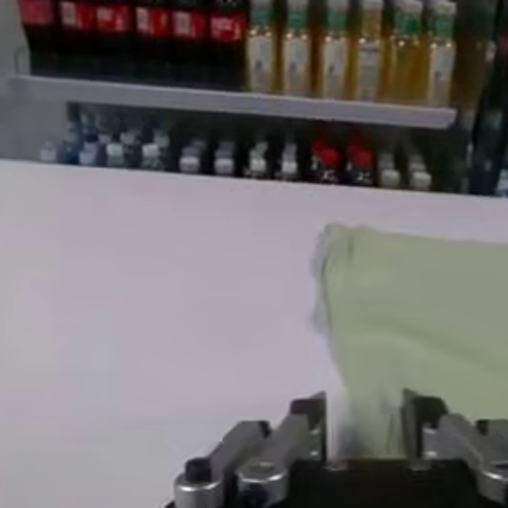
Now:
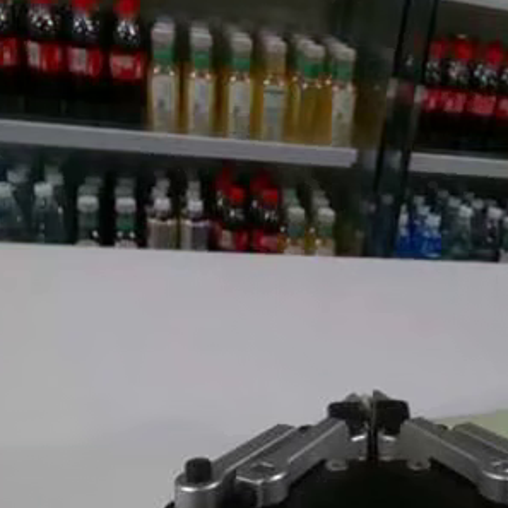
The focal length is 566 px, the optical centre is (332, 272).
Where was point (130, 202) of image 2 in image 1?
[228, 163]
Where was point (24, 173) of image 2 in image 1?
[135, 135]
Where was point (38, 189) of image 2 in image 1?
[145, 149]
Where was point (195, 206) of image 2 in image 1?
[290, 167]
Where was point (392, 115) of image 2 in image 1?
[493, 72]
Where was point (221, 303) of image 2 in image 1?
[264, 223]
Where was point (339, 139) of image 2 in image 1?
[437, 99]
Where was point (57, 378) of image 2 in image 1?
[91, 273]
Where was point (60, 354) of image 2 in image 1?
[100, 255]
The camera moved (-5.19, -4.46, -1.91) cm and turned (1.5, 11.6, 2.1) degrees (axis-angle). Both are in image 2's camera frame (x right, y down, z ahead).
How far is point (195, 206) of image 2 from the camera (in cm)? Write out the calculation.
Match in image 1: (290, 167)
Lens distortion: small
Without the rotation = (290, 167) rotated by (-1.5, -11.6, -2.1) degrees = (168, 183)
Shift in x = 168 - 195 = -27 px
Pixels from centre = 168 - 332 = -164 px
Depth = (focal length · move right - pixels from centre · move ahead) / shift = (566 · (-5.19) - (-164) · (-1.91)) / (-27) = (-2937.54 - 313.24) / (-27) = -3250.78 / (-27) = 120.4 cm
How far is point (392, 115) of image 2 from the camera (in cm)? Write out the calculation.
Match in image 1: (493, 72)
Lens distortion: small
Without the rotation = (493, 72) rotated by (-1.5, -11.6, -2.1) degrees = (367, 92)
Shift in x = 367 - 392 = -25 px
Pixels from centre = 367 - 332 = 35 px
Depth = (focal length · move right - pixels from centre · move ahead) / shift = (566 · (-5.19) - 35 · (-1.91)) / (-25) = (-2937.54 - (-66.85)) / (-25) = -2870.69 / (-25) = 114.8 cm
